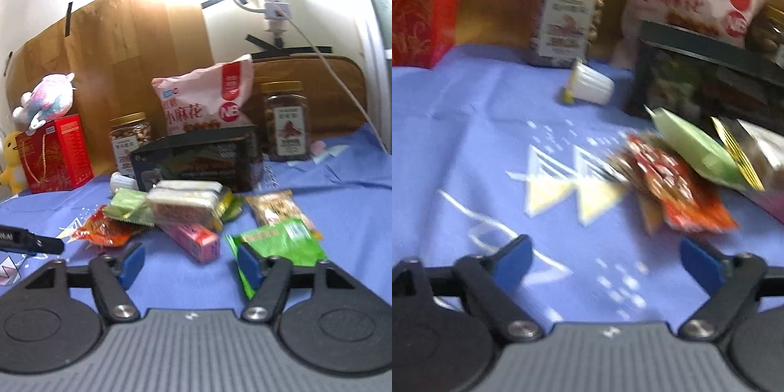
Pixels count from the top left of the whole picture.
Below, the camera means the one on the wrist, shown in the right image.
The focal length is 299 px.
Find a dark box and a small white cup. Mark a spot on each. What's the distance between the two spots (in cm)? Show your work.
Dark box: pixel (716, 83), depth ≈ 29.8 cm
Small white cup: pixel (589, 83), depth ≈ 30.1 cm
Difference in the image plane ≈ 13.5 cm
Depth difference = 30.1 − 29.8 = 0.3 cm
Straight-line distance = √(difference in the image plane² + depth difference²) = √(13.5² + 0.3²) = 13.5 cm
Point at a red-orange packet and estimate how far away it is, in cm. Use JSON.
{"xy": [680, 191], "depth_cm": 20.4}
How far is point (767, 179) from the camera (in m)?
0.21
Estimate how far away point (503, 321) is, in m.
0.06
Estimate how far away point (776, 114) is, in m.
0.32
